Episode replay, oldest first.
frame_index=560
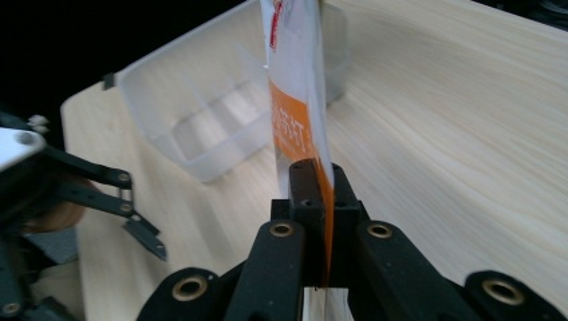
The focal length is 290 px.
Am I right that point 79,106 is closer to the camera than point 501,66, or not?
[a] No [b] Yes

a

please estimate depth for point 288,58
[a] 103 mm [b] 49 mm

a

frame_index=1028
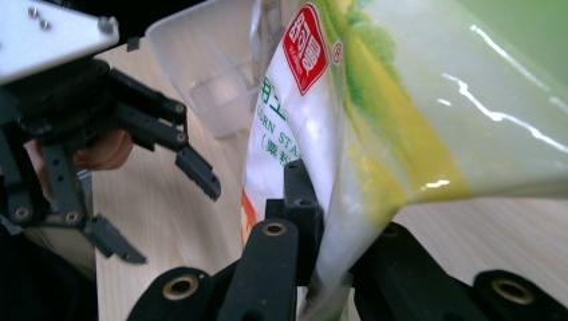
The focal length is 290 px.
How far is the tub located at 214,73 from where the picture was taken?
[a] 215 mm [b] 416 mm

b

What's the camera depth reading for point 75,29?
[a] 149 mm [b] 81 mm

a

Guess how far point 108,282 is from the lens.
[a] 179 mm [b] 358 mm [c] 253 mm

c

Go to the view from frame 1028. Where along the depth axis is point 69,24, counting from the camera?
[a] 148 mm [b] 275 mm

a

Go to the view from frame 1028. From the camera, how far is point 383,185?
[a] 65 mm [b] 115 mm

a

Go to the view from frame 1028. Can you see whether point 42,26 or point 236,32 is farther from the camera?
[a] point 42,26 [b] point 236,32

b

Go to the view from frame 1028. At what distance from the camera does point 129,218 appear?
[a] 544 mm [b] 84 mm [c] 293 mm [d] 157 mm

c

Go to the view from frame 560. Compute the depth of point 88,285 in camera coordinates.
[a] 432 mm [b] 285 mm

b

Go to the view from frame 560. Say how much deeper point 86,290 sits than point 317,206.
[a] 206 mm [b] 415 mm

a

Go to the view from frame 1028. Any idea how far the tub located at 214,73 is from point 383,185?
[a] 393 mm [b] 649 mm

a

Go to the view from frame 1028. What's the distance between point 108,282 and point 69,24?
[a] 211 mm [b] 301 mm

a

